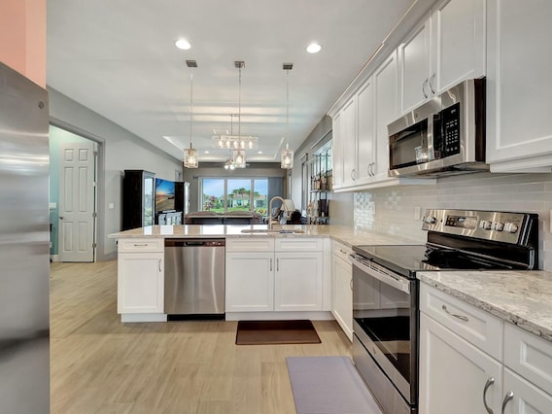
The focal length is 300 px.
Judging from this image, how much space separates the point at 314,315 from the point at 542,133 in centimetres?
246

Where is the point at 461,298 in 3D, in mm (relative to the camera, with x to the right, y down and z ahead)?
(679, 338, 1121)

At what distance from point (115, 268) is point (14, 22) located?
14.5 ft

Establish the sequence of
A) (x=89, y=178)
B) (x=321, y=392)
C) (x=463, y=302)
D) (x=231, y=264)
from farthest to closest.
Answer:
(x=89, y=178)
(x=231, y=264)
(x=321, y=392)
(x=463, y=302)

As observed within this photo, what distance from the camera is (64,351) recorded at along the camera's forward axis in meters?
2.33

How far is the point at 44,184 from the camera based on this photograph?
1068mm

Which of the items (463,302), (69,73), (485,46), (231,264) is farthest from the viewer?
(69,73)

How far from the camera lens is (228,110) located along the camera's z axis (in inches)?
200

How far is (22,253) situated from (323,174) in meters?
4.77

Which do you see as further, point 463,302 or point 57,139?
point 57,139

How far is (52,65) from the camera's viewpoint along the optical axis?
10.7 feet

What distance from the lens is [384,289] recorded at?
5.56 feet

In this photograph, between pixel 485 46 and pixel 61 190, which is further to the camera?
pixel 61 190

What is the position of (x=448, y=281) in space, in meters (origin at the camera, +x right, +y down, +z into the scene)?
(0.70, 0.30, 1.24)

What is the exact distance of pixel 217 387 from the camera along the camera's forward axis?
6.39 feet

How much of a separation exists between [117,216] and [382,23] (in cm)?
583

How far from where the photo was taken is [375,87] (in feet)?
8.40

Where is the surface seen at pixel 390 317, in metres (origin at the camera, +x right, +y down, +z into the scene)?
(0.62, 0.60, 1.64)

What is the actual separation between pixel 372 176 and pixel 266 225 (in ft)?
5.68

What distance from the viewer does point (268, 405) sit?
1.79 metres

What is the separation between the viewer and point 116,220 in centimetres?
611

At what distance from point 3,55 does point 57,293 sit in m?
3.40

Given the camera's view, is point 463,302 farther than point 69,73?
No
